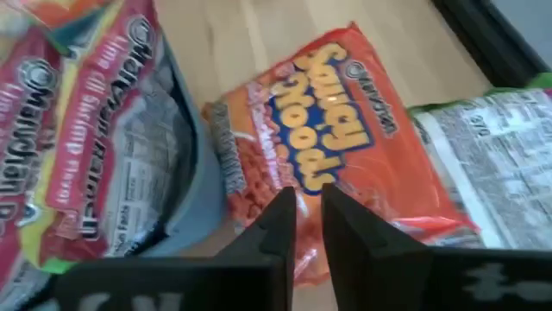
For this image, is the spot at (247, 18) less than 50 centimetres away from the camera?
yep
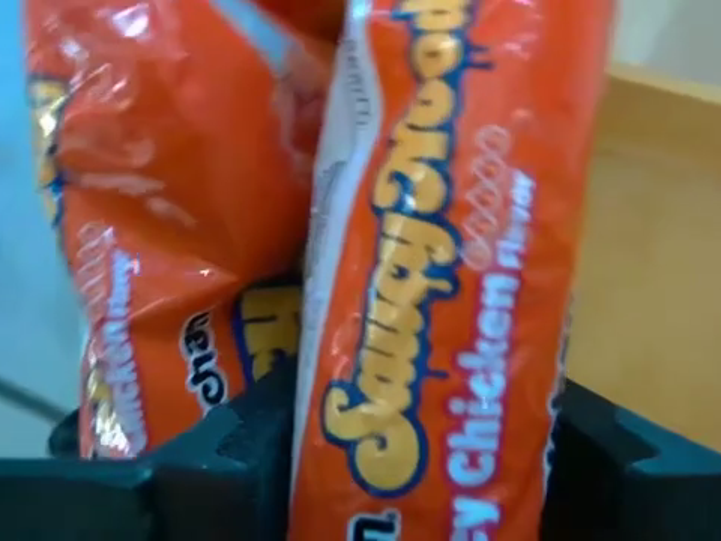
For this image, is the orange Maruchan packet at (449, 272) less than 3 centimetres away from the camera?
nope
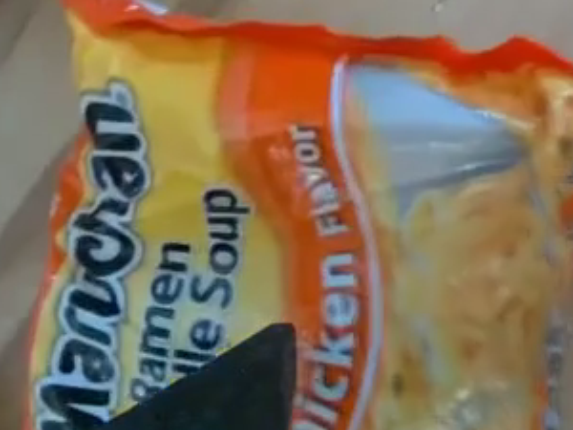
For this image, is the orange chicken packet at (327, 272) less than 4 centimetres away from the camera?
nope
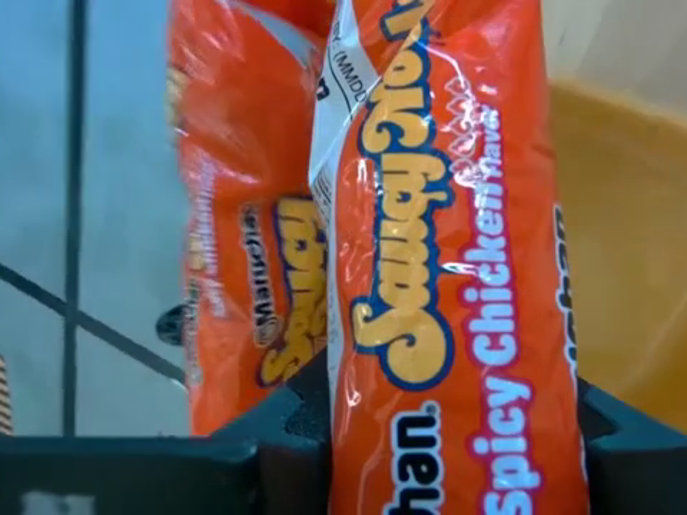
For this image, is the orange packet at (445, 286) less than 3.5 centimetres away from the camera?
nope
